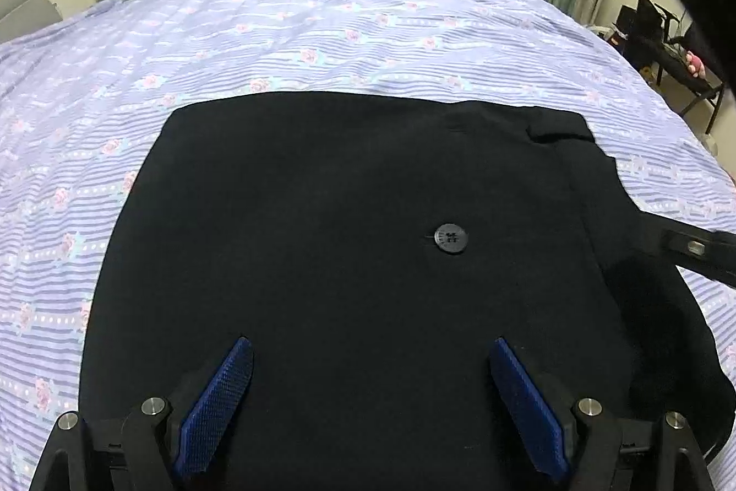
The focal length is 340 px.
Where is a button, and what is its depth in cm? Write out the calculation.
Location: (450, 237)
Opposite edges: (435, 230), (466, 246)
Size in the image = √((466 − 435)² + (246 − 230)²) = 35 px
True size ≈ 1.7 cm
Distance from the camera = focal length × true size / size in the image = 340 × 1.7 / 35 = 16.5 cm
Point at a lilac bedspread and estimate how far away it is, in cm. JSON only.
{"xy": [321, 38], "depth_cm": 32.9}
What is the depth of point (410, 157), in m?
0.19
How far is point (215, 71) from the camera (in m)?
0.29
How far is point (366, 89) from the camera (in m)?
0.27
